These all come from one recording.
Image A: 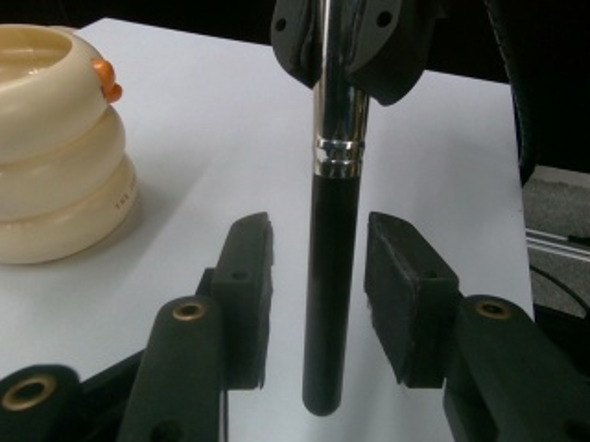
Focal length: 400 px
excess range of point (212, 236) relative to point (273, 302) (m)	0.032
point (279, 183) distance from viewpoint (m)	0.282
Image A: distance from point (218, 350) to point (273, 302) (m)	0.149
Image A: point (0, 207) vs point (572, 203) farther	point (572, 203)
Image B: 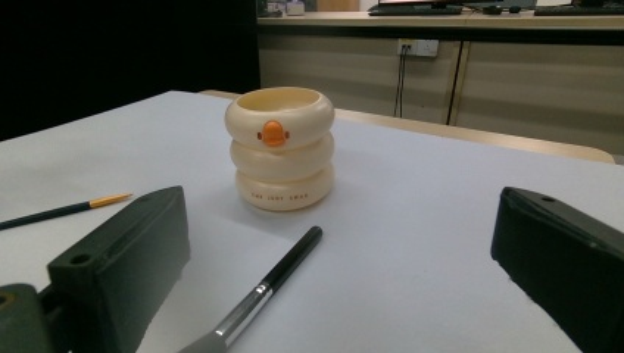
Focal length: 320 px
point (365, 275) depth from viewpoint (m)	0.236
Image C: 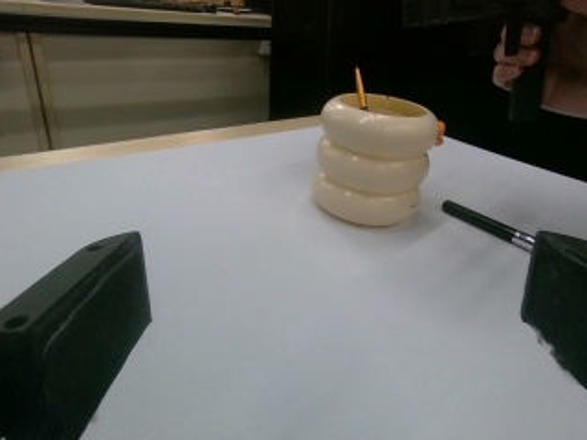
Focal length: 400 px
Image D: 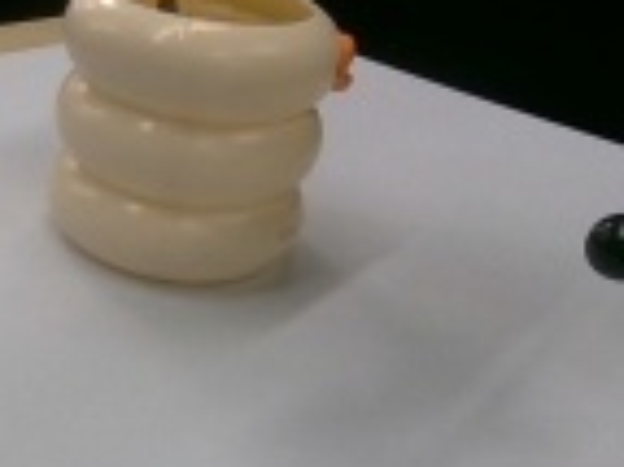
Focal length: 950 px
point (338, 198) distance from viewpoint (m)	0.466
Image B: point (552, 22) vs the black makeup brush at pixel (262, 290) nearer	black makeup brush at pixel (262, 290)
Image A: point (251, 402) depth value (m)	0.171
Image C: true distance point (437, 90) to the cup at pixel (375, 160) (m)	0.934
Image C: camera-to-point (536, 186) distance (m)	0.489
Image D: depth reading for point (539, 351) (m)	0.377
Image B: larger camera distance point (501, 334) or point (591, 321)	point (501, 334)
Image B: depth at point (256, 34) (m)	1.391
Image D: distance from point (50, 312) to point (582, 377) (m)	0.191
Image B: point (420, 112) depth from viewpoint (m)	1.552
